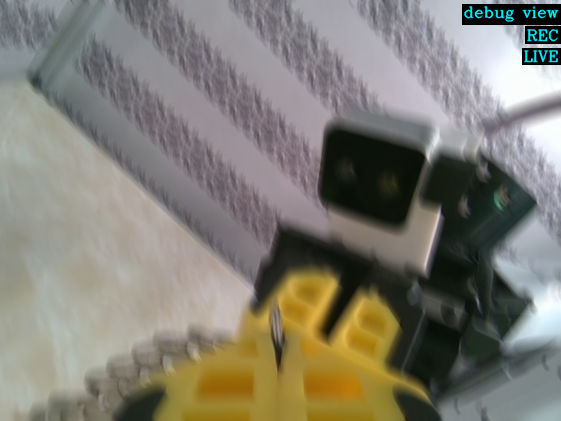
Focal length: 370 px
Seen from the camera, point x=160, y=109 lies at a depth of sixty-six centimetres.
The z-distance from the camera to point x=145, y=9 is sixty centimetres.
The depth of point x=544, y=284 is twenty-nine centimetres.
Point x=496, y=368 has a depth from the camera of forty-three centimetres.
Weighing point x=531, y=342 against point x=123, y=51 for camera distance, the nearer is point x=531, y=342.
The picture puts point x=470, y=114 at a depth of sixty centimetres.
